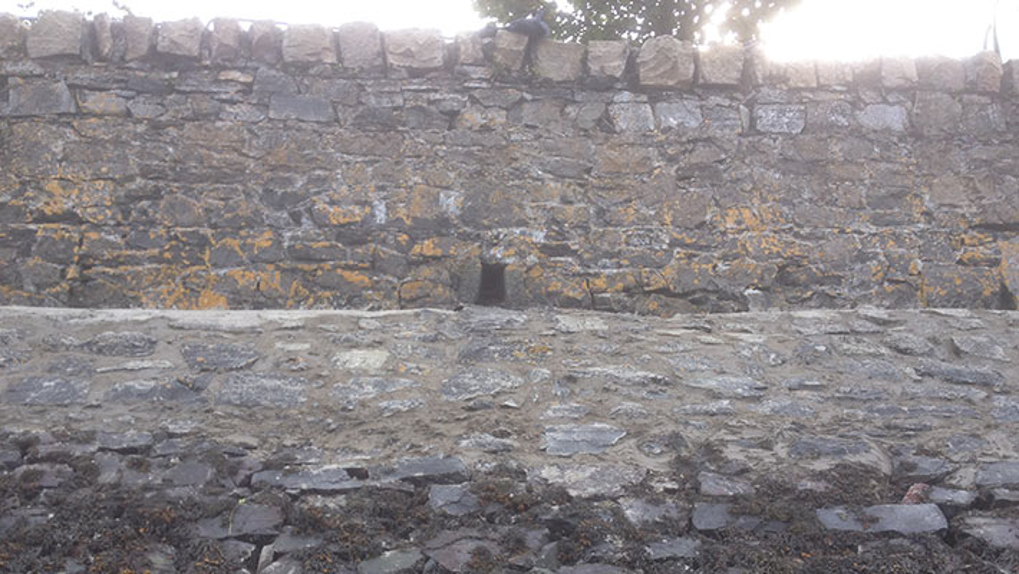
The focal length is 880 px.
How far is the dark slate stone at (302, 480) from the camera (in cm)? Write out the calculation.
Edges: (251, 478), (368, 478)
Actual size ≈ 38.6 cm
Apparent size = 368 - 251 = 117 px
Depth = focal length · actual size / apparent size = 880 · 38.6 / 117 = 290.3 cm
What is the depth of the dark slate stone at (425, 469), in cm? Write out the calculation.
Edges: (370, 469), (468, 469)
Actual size ≈ 32.8 cm
Apparent size = 468 - 370 = 98 px
Depth = focal length · actual size / apparent size = 880 · 32.8 / 98 = 294.5 cm
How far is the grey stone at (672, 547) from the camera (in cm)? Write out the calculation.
Edges: (645, 549), (699, 547)
Actual size ≈ 16.2 cm
Apparent size = √((699 - 645)² + (549 - 547)²) = 54 px
Depth = focal length · actual size / apparent size = 880 · 16.2 / 54 = 264.0 cm
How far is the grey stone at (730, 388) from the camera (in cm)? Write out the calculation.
Edges: (683, 382), (767, 388)
Actual size ≈ 35.1 cm
Apparent size = √((767 - 683)² + (388 - 382)²) = 84 px
Depth = focal length · actual size / apparent size = 880 · 35.1 / 84 = 367.7 cm
